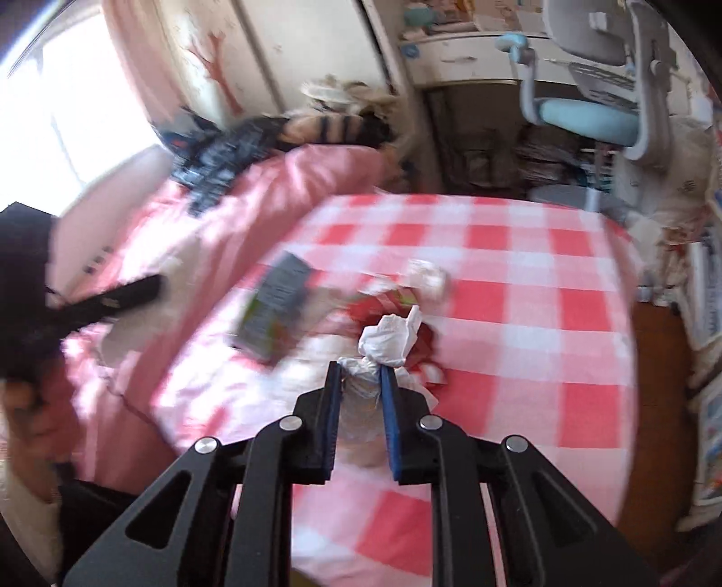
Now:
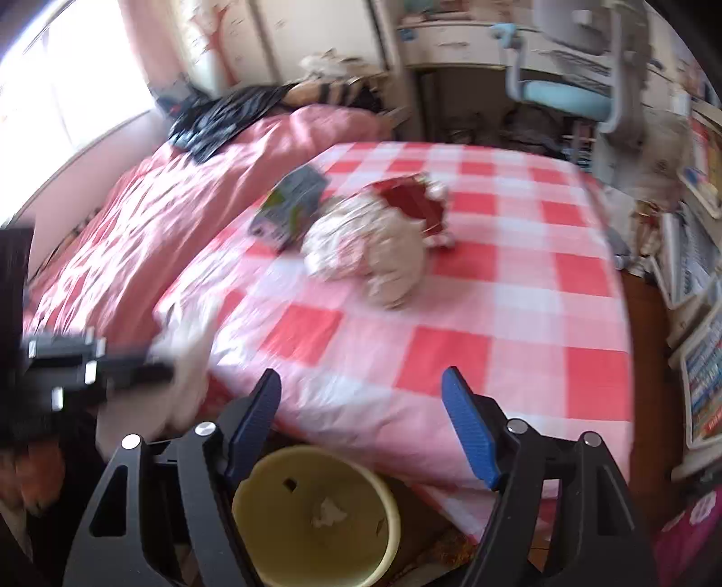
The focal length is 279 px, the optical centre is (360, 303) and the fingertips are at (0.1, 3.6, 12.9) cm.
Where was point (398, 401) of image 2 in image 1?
[358, 562]
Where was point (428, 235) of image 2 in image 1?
[412, 372]
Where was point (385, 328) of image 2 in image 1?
[353, 488]
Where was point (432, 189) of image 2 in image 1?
[430, 280]
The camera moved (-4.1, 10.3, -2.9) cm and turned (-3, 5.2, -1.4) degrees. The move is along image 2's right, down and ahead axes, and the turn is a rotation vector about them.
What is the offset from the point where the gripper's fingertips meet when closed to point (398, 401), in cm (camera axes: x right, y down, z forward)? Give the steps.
Same point in image 1: (358, 562)
Lens distortion: too large to triangulate
Depth: about 15.9 cm
Right of the camera: about 2.3 cm
Down from the camera: about 5.9 cm
From the fingertips = (right, down, depth) - fingertips = (2.3, 5.9, 15.9) - (0.1, 3.6, 12.9) = (2.2, 2.3, 3.0) cm
Would closing now pinch that exact spot? no
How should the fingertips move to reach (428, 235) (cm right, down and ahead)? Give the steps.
Same point in image 1: (412, 372)
Lens distortion: small
With the camera's turn undone = (412, 372) rotated by (3, -5.2, 1.4) degrees = (384, 357)
Shift in y = 357 - 235 = 122 px
Pixels from centre = 357 - 303 = 54 px
Depth = (focal length * move down - pixels from centre * move ahead) / shift = (279 * 10.3 - 54 * (-2.9)) / 122 = (2873.7 - (-156.6)) / 122 = 3030.3 / 122 = 24.8 cm
Right of the camera: about 6.3 cm
Down from the camera: about -6.3 cm
From the fingertips = (right, down, depth) - fingertips = (6.3, -6.3, 24.8) - (0.1, 3.6, 12.9) = (6.2, -9.9, 11.9) cm
Would closing now pinch that exact spot? no
